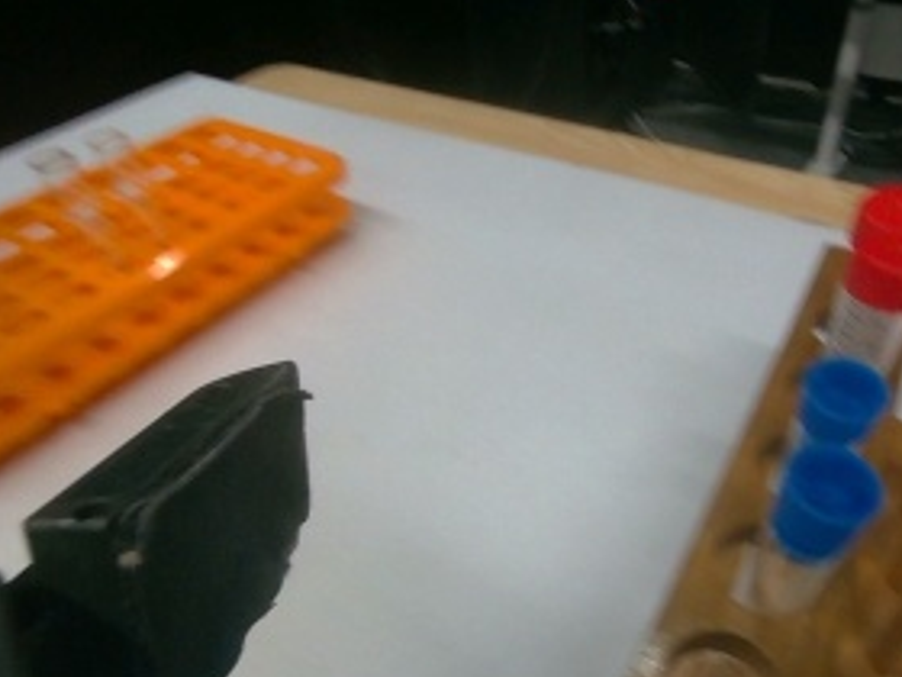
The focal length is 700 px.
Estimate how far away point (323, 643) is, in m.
0.23
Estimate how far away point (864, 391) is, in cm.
14.0
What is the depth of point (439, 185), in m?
0.46
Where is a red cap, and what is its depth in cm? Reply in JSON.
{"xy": [900, 214], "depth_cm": 16.9}
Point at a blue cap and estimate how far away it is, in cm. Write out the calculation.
Pixel: (829, 501)
Endpoints: (780, 540), (862, 458)
Apparent span = sqrt((862 - 780)^2 + (540 - 458)^2) = 116 px
Real span ≈ 2.0 cm
Depth = focal length * real span / apparent span = 700 * 2.0 / 116 = 12.1 cm
